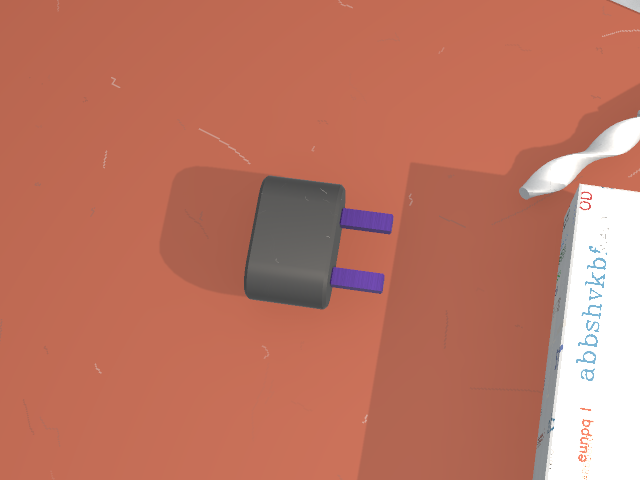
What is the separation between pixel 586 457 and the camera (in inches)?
12.69

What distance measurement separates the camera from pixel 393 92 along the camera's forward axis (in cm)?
40.3

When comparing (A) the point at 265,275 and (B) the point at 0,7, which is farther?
(B) the point at 0,7

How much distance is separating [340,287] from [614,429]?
104 millimetres

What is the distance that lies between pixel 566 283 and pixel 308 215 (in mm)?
90

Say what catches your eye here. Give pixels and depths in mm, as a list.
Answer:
- charger (305, 243): 364 mm

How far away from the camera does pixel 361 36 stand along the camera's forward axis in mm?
412

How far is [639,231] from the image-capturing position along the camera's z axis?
34.2 cm

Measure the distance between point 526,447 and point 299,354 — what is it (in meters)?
0.084

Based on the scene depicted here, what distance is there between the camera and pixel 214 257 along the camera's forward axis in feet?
1.276

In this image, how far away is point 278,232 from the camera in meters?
0.366

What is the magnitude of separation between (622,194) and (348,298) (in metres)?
0.101

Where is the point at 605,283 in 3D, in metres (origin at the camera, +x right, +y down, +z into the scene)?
(0.091, 0.014, 0.338)

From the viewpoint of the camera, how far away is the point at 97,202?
0.399 metres

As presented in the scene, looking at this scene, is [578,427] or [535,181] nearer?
[578,427]

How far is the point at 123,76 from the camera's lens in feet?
1.359

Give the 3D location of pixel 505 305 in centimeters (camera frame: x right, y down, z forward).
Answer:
(6.6, 2.3, 37.6)

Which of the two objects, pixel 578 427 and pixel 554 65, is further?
pixel 554 65
